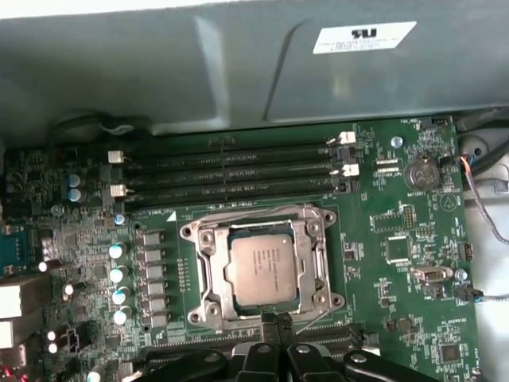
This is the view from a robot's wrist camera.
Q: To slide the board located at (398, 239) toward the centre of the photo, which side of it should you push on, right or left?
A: Right
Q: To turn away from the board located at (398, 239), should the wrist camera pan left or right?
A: Left
